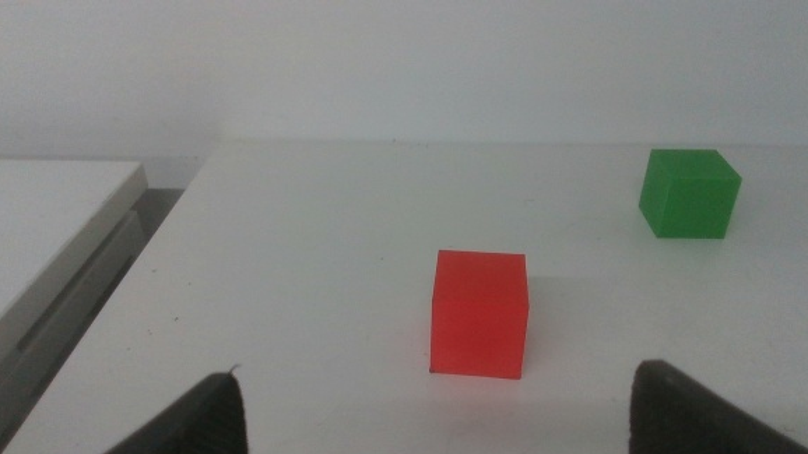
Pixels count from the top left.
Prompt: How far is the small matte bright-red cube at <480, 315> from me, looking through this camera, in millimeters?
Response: 329 millimeters

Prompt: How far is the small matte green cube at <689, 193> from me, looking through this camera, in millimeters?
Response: 461 millimeters

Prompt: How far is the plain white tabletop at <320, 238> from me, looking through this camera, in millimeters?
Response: 477 millimeters

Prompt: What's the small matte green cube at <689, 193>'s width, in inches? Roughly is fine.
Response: 3 inches

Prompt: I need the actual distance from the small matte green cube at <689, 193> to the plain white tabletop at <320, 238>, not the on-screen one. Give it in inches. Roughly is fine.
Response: 11 inches

